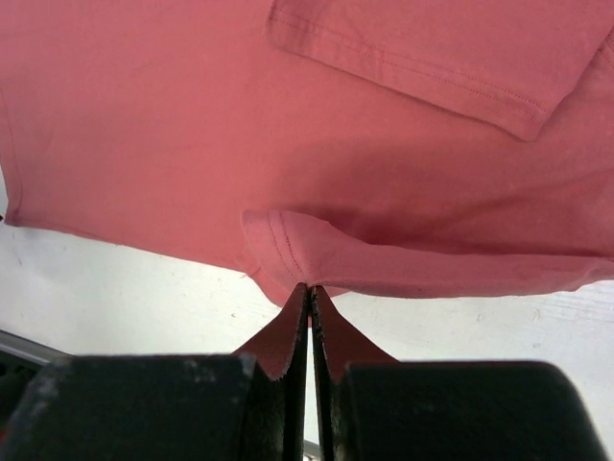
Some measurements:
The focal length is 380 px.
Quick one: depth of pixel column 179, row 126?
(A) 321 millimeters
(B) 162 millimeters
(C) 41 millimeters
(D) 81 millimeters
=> (A)
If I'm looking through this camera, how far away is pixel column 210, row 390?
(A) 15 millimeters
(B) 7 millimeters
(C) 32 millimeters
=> (C)
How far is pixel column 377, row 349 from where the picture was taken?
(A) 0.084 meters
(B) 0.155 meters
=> (A)
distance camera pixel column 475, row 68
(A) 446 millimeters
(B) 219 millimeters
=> (B)
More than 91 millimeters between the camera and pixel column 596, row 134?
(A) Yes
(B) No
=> (A)
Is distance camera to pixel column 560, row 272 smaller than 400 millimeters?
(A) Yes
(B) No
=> (A)
